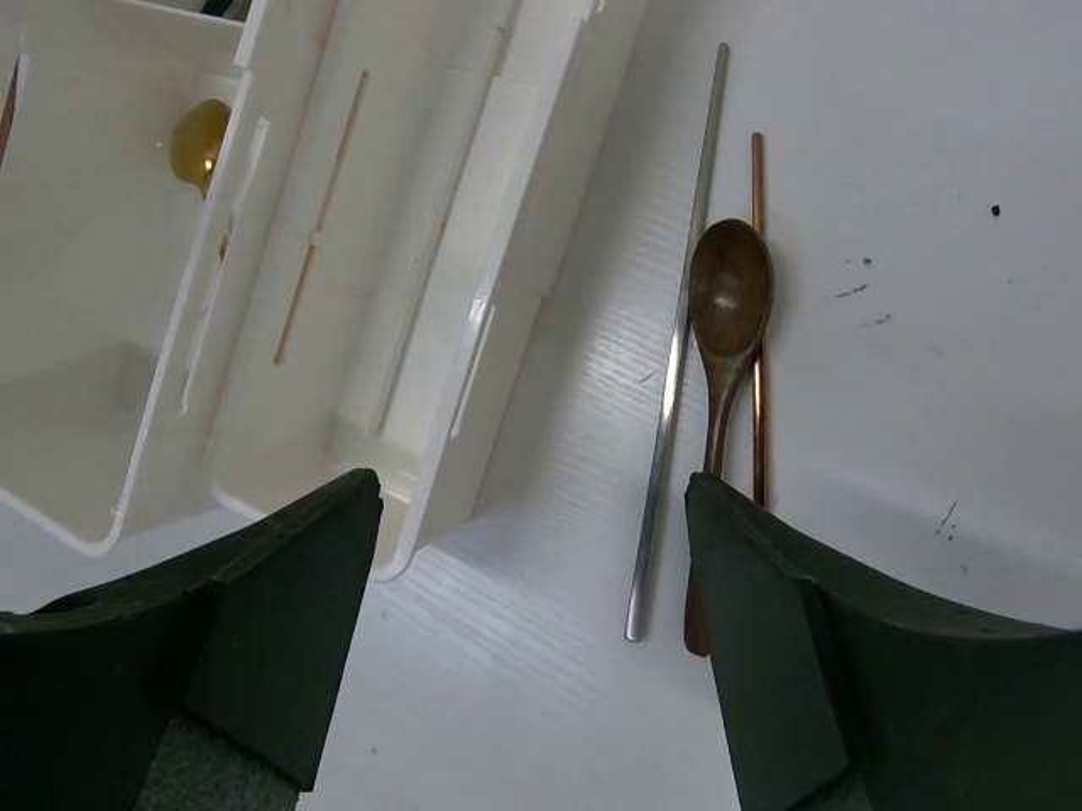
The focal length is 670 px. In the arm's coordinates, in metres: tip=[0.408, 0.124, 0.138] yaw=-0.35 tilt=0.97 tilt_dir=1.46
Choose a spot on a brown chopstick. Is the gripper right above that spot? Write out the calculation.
Brown chopstick: pixel (758, 203)
Going straight down, the gripper lands at: (642, 467)
Gap right in the picture ≈ 0.046 m
Gap up in the picture ≈ 0.100 m
Picture right, in the arm's axes = (cos(yaw), sin(yaw)) = (cos(-0.35), sin(-0.35)) = (0.939, -0.343)
Picture up, in the arm's axes = (-sin(yaw), cos(yaw)) = (0.343, 0.939)
Move = gap right × picture right + gap up × picture up = 0.046 × (0.939, -0.343) + 0.100 × (0.343, 0.939) = (0.077, 0.078) m
Goal = tip + move = (0.408, 0.124) + (0.077, 0.078) = (0.485, 0.202) m
Distance to move = √(0.077² + 0.078²) = 0.110 m
Lined up (within 0.02 m)? 0.110 ≥ 0.02, so no
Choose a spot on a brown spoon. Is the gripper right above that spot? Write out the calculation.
Brown spoon: pixel (731, 304)
Going straight down, the gripper lands at: (642, 467)
Gap right in the picture ≈ 0.037 m
Gap up in the picture ≈ 0.058 m
Picture right, in the arm's axes = (cos(yaw), sin(yaw)) = (cos(-0.35), sin(-0.35)) = (0.939, -0.343)
Picture up, in the arm's axes = (-sin(yaw), cos(yaw)) = (0.343, 0.939)
Move = gap right × picture right + gap up × picture up = 0.037 × (0.939, -0.343) + 0.058 × (0.343, 0.939) = (0.055, 0.042) m
Goal = tip + move = (0.408, 0.124) + (0.055, 0.042) = (0.463, 0.166) m
Distance to move = √(0.055² + 0.042²) = 0.069 m
Lined up (within 0.02 m)? 0.069 ≥ 0.02, so no
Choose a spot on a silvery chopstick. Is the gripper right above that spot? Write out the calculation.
Silvery chopstick: pixel (677, 355)
Going straight down, the gripper lands at: (642, 467)
Gap right in the picture ≈ 0.015 m
Gap up in the picture ≈ 0.044 m
Picture right, in the arm's axes = (cos(yaw), sin(yaw)) = (cos(-0.35), sin(-0.35)) = (0.939, -0.343)
Picture up, in the arm's axes = (-sin(yaw), cos(yaw)) = (0.343, 0.939)
Move = gap right × picture right + gap up × picture up = 0.015 × (0.939, -0.343) + 0.044 × (0.343, 0.939) = (0.029, 0.036) m
Goal = tip + move = (0.408, 0.124) + (0.029, 0.036) = (0.437, 0.160) m
Distance to move = √(0.029² + 0.036²) = 0.046 m
Lined up (within 0.02 m)? 0.046 ≥ 0.02, so no
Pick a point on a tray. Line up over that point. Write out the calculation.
Tray: pixel (491, 254)
Going straight down, the gripper lands at: (642, 467)
Gap right in the picture ≈ -0.037 m
Gap up in the picture ≈ 0.072 m
Picture right, in the arm's axes = (cos(yaw), sin(yaw)) = (cos(-0.35), sin(-0.35)) = (0.939, -0.343)
Picture up, in the arm's axes = (-sin(yaw), cos(yaw)) = (0.343, 0.939)
Move = gap right × picture right + gap up × picture up = -0.037 × (0.939, -0.343) + 0.072 × (0.343, 0.939) = (-0.010, 0.080) m
Goal = tip + move = (0.408, 0.124) + (-0.010, 0.080) = (0.398, 0.204) m
Distance to move = √((-0.010)² + 0.080²) = 0.081 m
Lined up already (within 0.02 m)? 0.081 ≥ 0.02, so no
